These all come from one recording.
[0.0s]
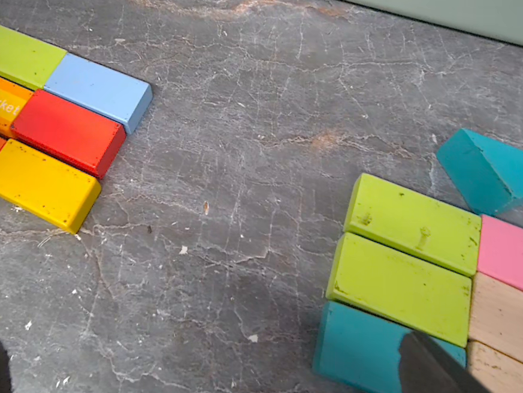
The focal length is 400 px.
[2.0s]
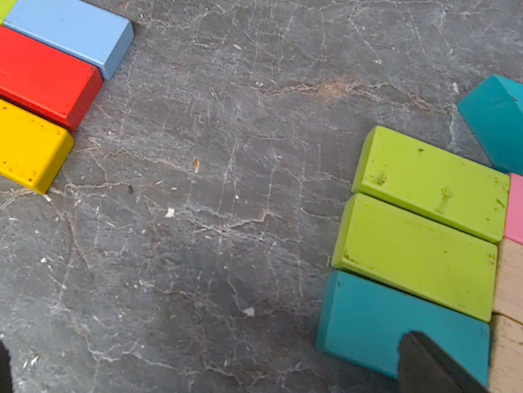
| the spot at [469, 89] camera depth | 0.226 meters |
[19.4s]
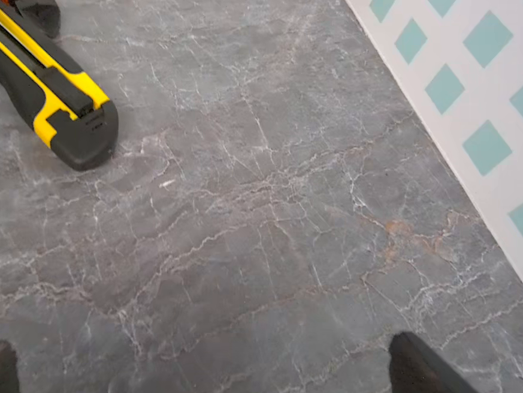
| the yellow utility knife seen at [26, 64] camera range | 0.186 meters |
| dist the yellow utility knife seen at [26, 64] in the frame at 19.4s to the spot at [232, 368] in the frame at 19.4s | 0.167 meters |
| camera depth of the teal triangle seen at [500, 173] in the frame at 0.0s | 0.220 meters |
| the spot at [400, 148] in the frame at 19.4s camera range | 0.292 meters |
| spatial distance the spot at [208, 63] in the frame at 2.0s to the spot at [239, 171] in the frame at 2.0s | 0.059 meters |
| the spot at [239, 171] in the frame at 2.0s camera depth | 0.195 meters |
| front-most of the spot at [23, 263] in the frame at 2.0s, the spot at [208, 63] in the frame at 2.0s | the spot at [23, 263] in the frame at 2.0s |
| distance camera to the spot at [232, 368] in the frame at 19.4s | 0.170 meters |
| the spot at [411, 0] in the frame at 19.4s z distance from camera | 0.398 meters |
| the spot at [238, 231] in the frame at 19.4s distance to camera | 0.205 meters |
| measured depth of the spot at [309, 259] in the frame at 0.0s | 0.222 meters |
